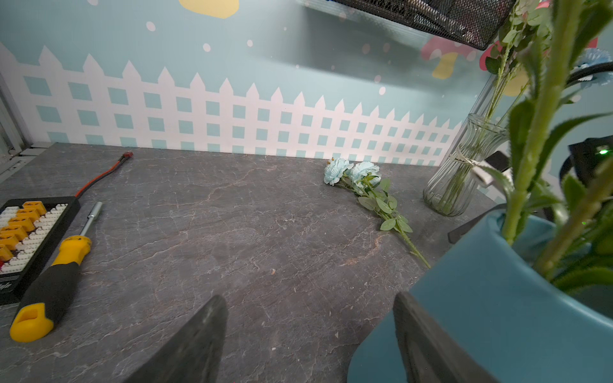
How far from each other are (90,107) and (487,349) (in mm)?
678

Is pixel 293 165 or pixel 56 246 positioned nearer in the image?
pixel 56 246

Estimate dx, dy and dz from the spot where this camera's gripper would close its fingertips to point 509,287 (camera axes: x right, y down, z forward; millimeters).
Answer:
(92, -6, 3)

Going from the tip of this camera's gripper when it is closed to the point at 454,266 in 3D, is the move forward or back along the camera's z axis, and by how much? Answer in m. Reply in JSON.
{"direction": "forward", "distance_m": 0.034}

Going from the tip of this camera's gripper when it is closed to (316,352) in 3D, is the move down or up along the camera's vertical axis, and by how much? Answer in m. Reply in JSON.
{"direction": "down", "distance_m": 0.126}

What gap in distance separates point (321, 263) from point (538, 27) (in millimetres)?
599

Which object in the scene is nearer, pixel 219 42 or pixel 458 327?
pixel 458 327

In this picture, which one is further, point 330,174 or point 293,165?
point 293,165

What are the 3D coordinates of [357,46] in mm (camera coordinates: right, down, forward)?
(120, -328, 538)

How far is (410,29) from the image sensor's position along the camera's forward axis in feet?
1.826

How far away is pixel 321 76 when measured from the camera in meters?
0.550

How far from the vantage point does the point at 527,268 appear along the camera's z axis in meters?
0.095

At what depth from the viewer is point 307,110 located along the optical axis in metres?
0.588

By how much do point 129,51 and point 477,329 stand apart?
24.31 inches

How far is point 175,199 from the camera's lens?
1.236 ft

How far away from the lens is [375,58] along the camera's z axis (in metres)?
0.567

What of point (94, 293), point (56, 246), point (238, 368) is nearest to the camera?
point (238, 368)

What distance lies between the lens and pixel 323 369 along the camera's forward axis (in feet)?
0.755

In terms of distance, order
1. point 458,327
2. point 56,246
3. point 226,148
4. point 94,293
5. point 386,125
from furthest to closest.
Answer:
point 386,125 > point 226,148 > point 56,246 > point 94,293 > point 458,327

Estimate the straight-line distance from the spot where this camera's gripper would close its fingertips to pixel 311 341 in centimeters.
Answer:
19.5

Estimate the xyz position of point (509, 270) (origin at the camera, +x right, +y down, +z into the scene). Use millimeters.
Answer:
(93, 37, 99)

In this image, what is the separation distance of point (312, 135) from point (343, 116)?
0.105 meters

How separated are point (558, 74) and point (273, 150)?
1.902 ft

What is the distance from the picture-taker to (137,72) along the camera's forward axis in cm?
43.6

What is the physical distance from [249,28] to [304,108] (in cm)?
20.8

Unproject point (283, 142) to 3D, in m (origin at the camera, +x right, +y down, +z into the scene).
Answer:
(-0.073, -0.116, 0.615)

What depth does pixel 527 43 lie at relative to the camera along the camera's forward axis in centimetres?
44.0
